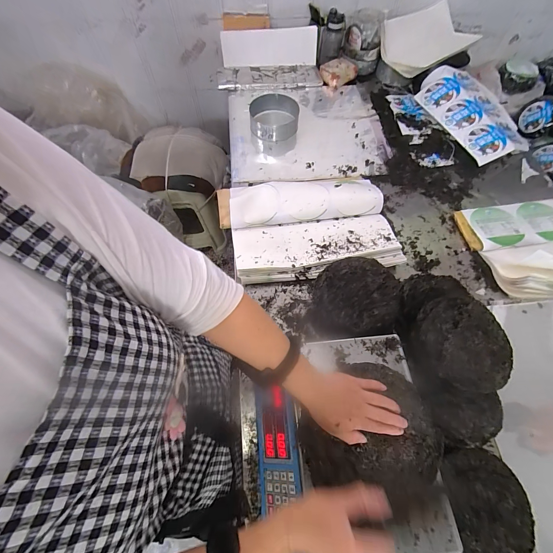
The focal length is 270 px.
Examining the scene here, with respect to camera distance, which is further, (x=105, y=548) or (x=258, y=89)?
(x=258, y=89)

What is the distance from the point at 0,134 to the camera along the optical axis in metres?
0.148

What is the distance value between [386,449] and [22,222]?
1.703 ft

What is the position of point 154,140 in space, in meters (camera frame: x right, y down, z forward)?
(-0.579, -0.645, 1.299)

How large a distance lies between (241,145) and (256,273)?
61.9 cm

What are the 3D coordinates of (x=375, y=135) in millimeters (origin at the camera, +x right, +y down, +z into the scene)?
(401, -574, 1112)

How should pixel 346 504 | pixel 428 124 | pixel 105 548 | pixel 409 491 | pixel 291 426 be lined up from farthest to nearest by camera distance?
pixel 428 124 → pixel 291 426 → pixel 409 491 → pixel 346 504 → pixel 105 548

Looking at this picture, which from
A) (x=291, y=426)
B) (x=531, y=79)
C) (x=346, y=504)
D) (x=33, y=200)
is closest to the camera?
(x=33, y=200)

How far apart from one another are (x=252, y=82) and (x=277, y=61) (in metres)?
0.247

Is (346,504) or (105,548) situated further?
(346,504)

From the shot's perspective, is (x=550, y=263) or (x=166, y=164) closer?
(x=550, y=263)

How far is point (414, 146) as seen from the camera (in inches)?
42.75

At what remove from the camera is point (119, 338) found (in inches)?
7.72

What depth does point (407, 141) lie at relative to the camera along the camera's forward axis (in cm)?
109.8

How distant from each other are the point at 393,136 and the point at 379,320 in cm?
85.3

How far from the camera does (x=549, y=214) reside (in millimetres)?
941

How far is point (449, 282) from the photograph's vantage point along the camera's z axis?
2.458ft

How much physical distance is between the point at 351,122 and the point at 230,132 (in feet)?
1.640

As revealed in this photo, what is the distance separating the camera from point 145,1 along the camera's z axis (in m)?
1.209

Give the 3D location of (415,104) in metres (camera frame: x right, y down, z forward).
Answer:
(0.600, -0.744, 1.182)

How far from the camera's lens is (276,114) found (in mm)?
1115

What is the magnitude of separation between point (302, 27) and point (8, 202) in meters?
1.558

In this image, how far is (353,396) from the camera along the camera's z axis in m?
0.425
